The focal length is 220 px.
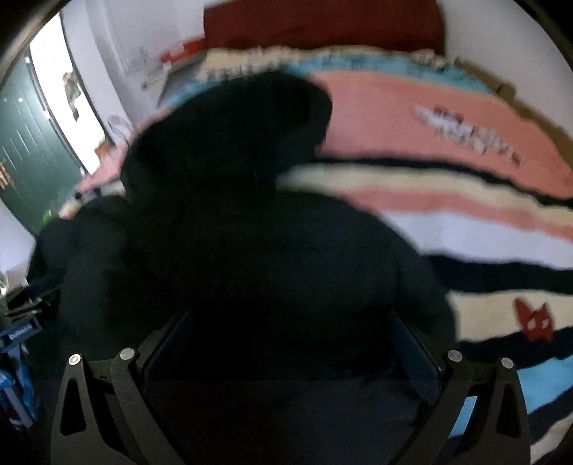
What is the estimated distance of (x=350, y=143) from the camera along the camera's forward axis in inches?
12.43

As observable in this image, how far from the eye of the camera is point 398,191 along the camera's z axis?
0.798 ft

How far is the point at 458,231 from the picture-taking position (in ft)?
0.632

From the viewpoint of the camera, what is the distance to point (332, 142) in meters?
0.324

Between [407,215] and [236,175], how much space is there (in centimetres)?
18.9

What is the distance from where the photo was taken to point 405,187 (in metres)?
0.245

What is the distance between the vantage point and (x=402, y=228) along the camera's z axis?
0.693 ft

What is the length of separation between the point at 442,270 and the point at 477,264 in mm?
46

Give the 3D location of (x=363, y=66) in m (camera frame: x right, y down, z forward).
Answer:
(0.284, -0.699, 0.630)

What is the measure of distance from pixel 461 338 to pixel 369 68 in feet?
2.998

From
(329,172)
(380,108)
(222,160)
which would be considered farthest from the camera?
(380,108)

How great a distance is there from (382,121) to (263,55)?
101.1 centimetres

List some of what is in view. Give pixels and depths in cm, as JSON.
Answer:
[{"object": "bed", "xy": [465, 222], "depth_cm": 19.7}]

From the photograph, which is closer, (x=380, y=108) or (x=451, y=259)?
(x=451, y=259)

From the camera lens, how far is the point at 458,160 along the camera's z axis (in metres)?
0.266

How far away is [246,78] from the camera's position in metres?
0.271

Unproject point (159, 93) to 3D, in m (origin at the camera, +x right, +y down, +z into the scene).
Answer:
(-0.784, -0.896, 0.915)

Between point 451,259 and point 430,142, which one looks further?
point 430,142
